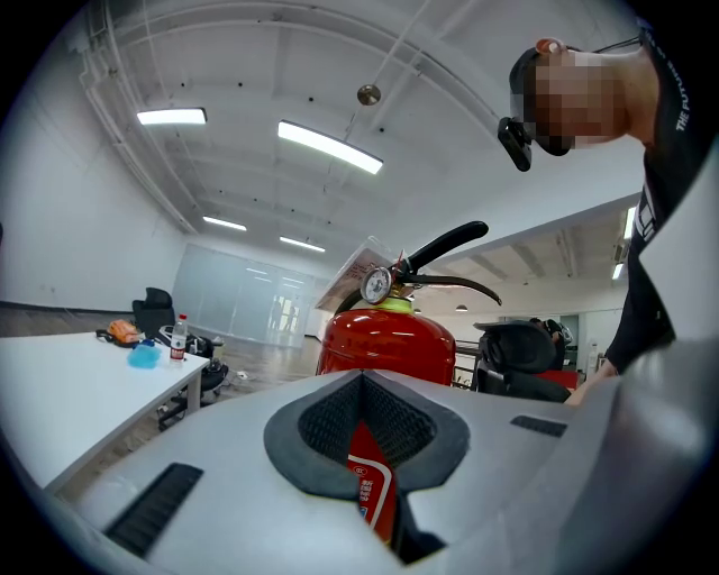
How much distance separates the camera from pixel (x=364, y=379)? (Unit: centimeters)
10.2cm
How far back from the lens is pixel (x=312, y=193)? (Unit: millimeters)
3468mm
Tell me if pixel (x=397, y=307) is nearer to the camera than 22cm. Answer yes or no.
yes
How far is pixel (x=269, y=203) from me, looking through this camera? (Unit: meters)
3.922m
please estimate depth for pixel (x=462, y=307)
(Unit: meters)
4.988m
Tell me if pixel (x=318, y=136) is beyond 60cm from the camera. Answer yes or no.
yes
